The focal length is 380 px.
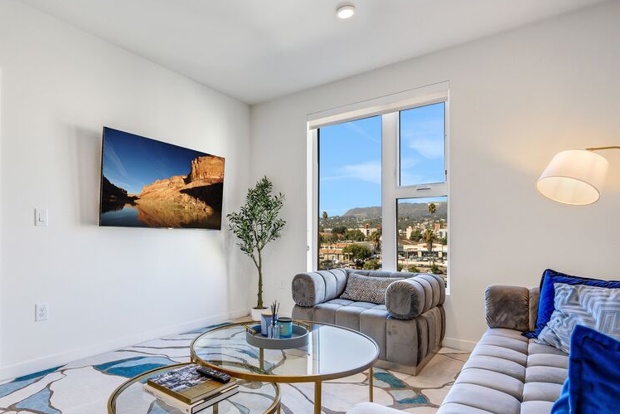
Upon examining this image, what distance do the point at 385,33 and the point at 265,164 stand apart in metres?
1.95

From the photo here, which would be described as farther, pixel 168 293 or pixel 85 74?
pixel 168 293

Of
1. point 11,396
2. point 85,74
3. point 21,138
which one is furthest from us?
point 85,74

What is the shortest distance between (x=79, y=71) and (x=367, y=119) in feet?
8.94

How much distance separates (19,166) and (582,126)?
4.07 meters

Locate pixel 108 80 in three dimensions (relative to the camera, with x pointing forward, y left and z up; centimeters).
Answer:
(315, 173, 108)

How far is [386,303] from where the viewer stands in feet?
9.32

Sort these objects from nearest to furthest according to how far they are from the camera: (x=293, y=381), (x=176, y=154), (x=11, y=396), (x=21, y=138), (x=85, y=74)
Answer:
(x=293, y=381) → (x=11, y=396) → (x=21, y=138) → (x=85, y=74) → (x=176, y=154)

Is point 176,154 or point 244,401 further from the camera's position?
point 176,154

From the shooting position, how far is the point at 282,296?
437 cm

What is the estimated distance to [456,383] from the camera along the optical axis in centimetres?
159

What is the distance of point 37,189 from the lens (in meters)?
2.60

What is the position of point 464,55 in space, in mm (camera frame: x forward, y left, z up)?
(3547, -1280, 1271)

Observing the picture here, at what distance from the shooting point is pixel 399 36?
11.0 ft

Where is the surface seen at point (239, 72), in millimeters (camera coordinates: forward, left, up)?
(3877, 728, 1334)

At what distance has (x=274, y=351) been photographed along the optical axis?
1841 millimetres

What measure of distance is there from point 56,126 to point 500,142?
3.51 m

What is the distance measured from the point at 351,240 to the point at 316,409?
8.68 feet

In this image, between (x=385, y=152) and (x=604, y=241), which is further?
(x=385, y=152)

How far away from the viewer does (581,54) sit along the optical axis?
10.3 feet

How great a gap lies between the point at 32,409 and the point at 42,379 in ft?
1.59

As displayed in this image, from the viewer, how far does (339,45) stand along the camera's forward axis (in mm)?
3420

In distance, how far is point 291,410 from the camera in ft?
6.80
